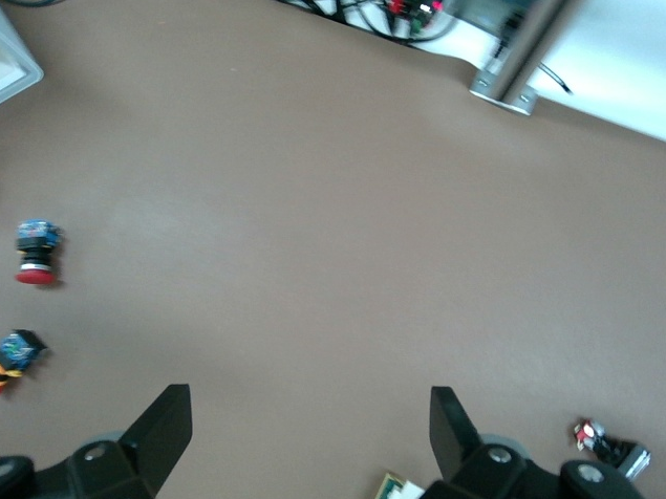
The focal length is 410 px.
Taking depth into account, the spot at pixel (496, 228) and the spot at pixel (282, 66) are 364 millimeters apart.
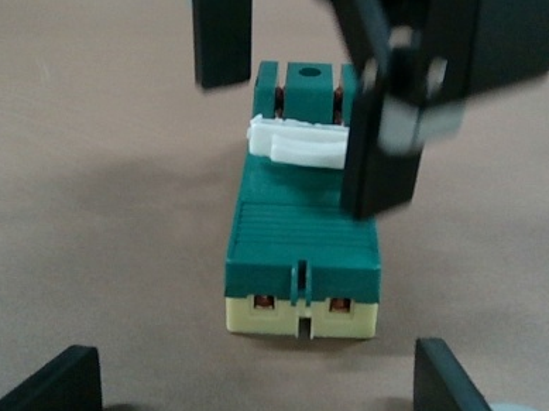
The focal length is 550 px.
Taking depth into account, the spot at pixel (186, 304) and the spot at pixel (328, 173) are 61 millimeters apart.
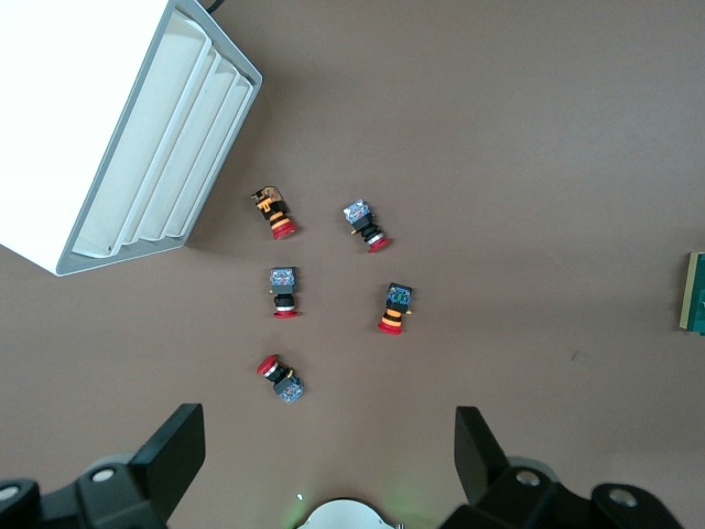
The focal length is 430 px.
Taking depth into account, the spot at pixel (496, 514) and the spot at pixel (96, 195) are 431 millimeters apart.
